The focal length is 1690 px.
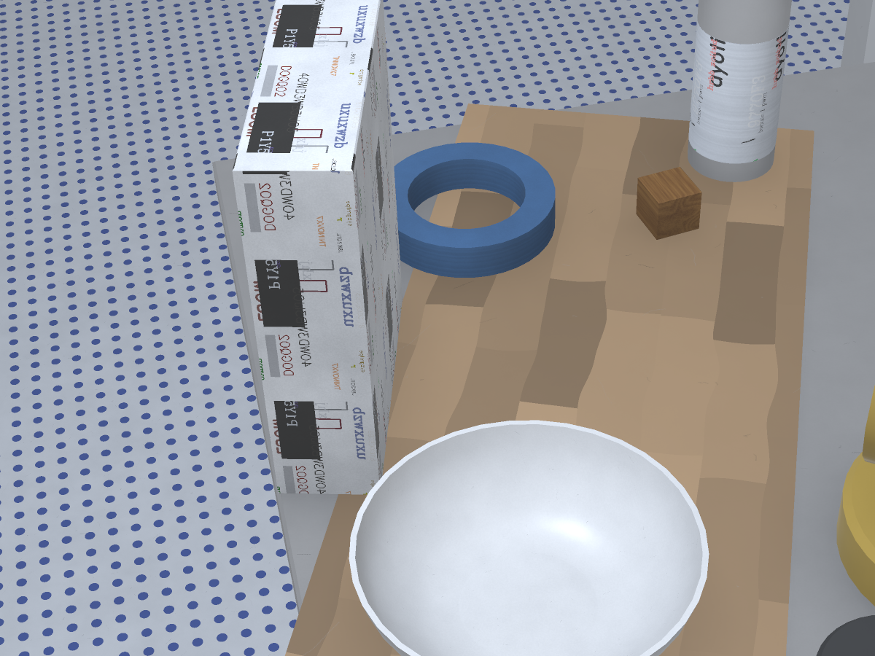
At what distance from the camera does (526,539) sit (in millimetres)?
884

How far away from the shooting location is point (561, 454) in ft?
2.915

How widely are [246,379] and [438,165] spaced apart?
119.4 centimetres

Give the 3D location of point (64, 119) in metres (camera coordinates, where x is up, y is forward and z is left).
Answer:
(0.342, 2.762, 0.610)

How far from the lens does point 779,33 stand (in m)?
1.059

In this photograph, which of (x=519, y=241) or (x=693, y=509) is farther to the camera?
(x=519, y=241)

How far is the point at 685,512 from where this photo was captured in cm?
84.0

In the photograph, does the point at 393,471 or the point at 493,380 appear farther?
the point at 493,380

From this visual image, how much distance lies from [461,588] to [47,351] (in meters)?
1.565

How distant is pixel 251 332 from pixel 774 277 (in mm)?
325

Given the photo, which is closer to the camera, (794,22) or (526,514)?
(526,514)

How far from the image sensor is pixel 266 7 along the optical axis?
3011 millimetres

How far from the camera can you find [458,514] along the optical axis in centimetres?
88.4

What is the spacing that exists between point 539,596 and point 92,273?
1.702 m

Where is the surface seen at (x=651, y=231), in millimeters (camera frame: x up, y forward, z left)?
(62, 1083, -137)

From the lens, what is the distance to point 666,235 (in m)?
1.079

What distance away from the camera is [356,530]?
83.3cm
